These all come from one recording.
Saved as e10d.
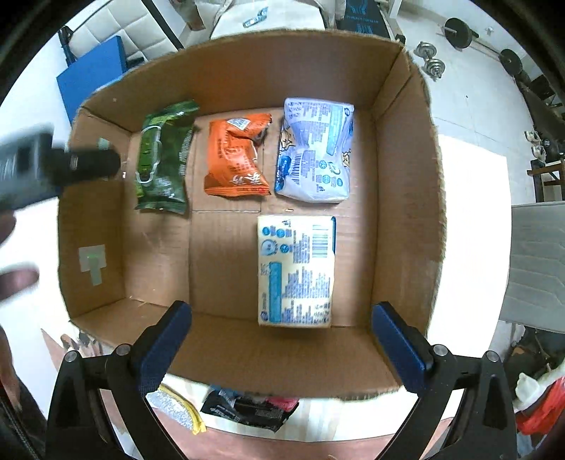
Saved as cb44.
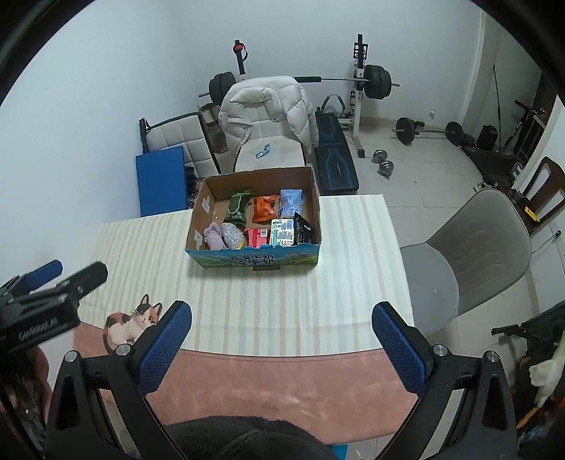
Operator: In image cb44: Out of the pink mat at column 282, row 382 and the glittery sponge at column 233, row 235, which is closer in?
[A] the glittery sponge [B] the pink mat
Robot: B
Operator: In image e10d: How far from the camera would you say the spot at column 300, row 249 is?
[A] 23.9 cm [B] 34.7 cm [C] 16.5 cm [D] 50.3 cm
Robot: C
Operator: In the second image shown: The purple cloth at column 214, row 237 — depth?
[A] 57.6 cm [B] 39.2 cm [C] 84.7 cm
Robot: A
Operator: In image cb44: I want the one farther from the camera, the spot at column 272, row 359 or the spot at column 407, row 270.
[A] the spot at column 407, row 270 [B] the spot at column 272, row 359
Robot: A
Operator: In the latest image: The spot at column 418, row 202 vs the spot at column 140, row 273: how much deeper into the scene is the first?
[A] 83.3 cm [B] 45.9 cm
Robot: A
